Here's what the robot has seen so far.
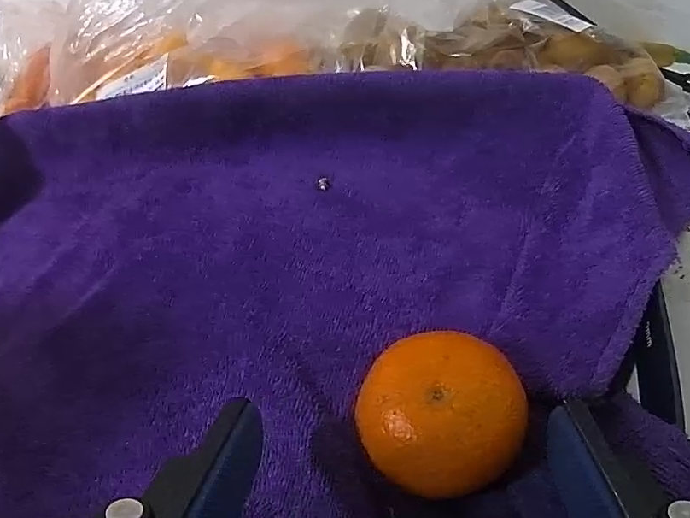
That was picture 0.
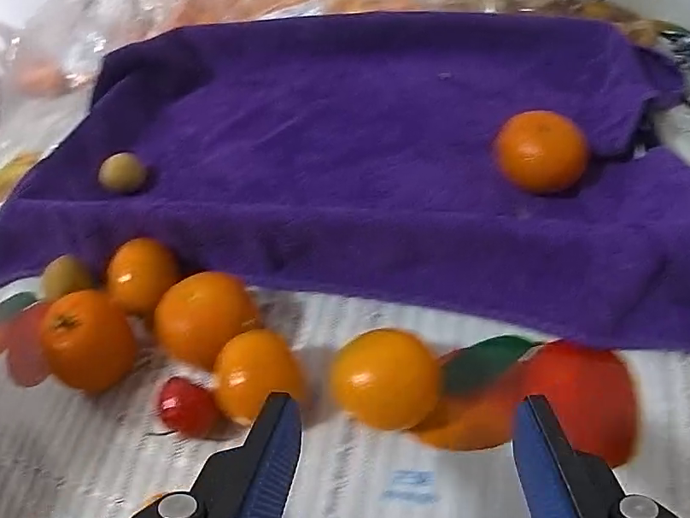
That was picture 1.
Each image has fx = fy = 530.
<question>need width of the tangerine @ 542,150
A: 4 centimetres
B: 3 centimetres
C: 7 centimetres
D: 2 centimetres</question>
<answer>A</answer>
